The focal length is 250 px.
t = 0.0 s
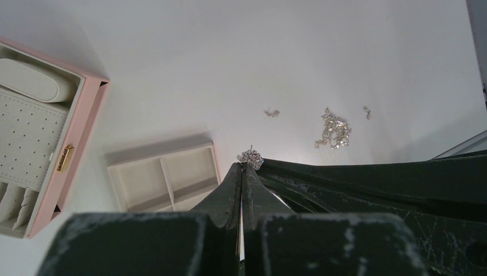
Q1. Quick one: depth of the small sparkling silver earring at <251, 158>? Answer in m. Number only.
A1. 0.151

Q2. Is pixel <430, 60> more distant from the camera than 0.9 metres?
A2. no

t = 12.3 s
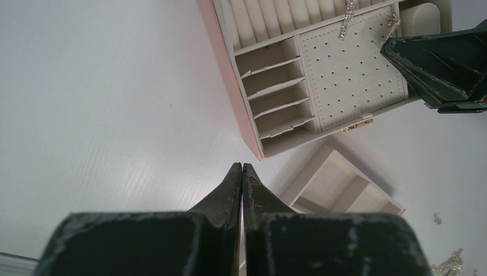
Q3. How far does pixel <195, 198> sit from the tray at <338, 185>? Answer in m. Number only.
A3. 0.208

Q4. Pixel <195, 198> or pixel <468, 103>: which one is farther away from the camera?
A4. pixel <195, 198>

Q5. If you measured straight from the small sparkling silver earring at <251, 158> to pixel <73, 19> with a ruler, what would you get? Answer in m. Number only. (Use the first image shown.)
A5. 0.380

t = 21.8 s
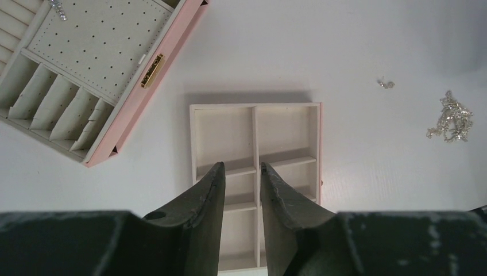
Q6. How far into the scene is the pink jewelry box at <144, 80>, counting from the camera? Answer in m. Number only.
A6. 0.243

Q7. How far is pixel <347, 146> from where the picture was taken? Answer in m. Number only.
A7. 0.359

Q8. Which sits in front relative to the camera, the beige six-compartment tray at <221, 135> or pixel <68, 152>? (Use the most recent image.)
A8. pixel <68, 152>

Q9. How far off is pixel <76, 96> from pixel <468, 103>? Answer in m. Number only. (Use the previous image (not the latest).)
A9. 0.382

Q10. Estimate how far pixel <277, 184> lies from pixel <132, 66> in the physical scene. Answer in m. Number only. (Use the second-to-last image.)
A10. 0.235

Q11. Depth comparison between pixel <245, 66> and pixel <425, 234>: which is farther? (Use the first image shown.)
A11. pixel <245, 66>

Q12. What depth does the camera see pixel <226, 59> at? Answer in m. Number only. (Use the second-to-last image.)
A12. 0.229

